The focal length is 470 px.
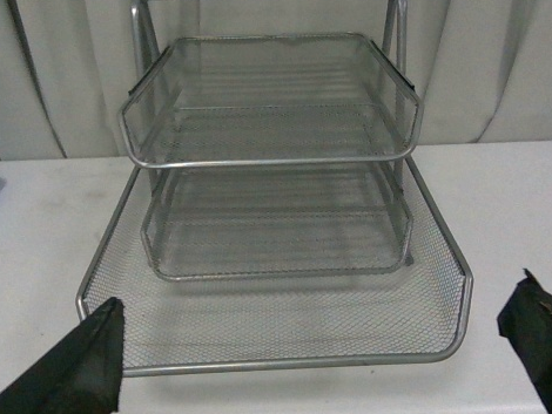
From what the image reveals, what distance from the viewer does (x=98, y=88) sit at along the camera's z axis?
68.1cm

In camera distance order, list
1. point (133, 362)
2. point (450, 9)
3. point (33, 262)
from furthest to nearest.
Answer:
point (450, 9), point (33, 262), point (133, 362)

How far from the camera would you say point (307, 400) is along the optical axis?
1.241ft

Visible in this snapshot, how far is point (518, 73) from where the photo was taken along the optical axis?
2.194 feet

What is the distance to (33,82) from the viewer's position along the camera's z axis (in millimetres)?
668

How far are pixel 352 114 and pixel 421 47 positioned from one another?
13.4 centimetres

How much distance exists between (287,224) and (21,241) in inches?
12.93

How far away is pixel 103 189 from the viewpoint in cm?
66.5

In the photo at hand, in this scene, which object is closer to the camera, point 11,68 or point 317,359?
point 317,359

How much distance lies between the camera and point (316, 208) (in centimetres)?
61.3

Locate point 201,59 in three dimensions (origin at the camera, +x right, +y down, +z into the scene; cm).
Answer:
(-10.8, -21.4, 66.5)

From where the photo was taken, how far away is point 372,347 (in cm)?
32.1

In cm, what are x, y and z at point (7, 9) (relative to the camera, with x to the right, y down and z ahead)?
(-36.3, -26.7, 60.9)

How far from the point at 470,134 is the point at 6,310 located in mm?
691

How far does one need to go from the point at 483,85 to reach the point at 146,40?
49.5cm

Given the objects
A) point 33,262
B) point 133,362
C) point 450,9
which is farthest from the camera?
point 450,9

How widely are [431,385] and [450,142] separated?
1.578 feet

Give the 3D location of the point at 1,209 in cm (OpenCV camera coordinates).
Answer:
(-37.6, 0.3, 62.5)

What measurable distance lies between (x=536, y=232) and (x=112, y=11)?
60.4 centimetres

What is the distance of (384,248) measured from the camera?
0.55 m

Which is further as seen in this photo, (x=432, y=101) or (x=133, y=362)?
(x=432, y=101)

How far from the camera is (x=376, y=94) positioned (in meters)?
0.60
